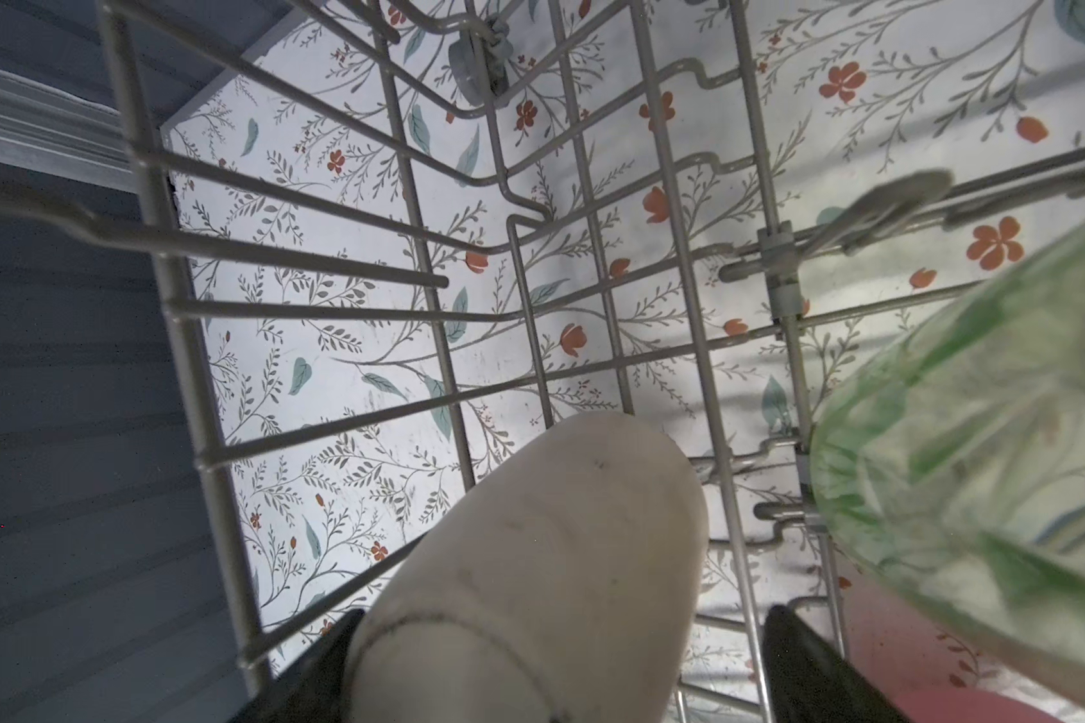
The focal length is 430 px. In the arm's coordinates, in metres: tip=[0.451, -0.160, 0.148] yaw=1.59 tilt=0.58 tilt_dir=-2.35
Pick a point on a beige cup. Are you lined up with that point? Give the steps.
Beige cup: pixel (536, 586)
Where the gripper would land: (562, 635)
Gap right in the picture: about 0.003 m
Gap up in the picture: about 0.020 m
Picture right, in the arm's axes = (cos(yaw), sin(yaw)) = (cos(1.59), sin(1.59)) = (-0.019, 1.000)
Picture up, in the arm's axes = (-sin(yaw), cos(yaw)) = (-1.000, -0.019)
Move = gap right * picture right + gap up * picture up = 0.003 * (-0.019, 1.000) + 0.020 * (-1.000, -0.019) = (-0.020, 0.003) m
New position = tip + move = (0.451, -0.160) + (-0.020, 0.003) = (0.431, -0.157) m
Distance to move = sqrt((-0.020)^2 + 0.003^2) = 0.02022 m
Lined up (within 0.02 m)? 0.02022 >= 0.02, so no
